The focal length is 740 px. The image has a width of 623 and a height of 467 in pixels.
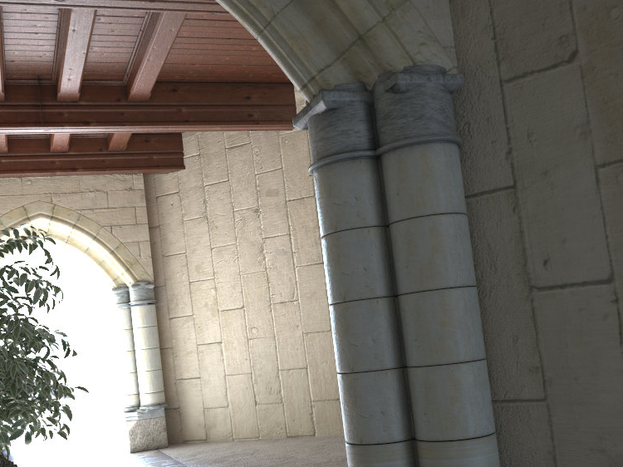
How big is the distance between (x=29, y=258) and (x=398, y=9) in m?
7.75

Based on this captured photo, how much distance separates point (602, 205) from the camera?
2.23m

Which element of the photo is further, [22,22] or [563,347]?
[22,22]

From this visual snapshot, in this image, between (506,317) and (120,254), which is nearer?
(506,317)

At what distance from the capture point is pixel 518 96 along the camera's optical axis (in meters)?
2.41

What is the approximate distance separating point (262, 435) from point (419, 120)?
18.4 ft

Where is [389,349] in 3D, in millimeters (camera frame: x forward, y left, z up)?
(2360, -252, -372)

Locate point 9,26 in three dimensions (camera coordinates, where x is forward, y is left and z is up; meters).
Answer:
(5.12, 2.09, 1.43)

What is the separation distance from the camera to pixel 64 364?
902 cm

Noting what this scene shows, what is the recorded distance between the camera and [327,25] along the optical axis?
2.46m

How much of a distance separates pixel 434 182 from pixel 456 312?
0.41 metres

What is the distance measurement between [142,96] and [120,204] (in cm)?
182

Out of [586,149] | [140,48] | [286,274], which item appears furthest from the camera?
[286,274]

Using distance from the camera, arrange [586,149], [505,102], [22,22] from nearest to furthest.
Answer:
[586,149] < [505,102] < [22,22]

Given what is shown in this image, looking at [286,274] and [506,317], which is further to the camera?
[286,274]

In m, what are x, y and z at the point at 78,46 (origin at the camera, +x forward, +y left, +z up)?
(5.17, 1.62, 1.29)

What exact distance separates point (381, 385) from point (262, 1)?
129 centimetres

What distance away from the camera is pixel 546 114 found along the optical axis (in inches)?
92.6

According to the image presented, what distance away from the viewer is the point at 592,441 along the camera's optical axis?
2209 millimetres

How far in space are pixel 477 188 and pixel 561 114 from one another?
1.12ft

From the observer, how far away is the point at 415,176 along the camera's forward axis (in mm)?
2346

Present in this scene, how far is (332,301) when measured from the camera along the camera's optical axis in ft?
8.04

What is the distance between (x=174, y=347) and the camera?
309 inches
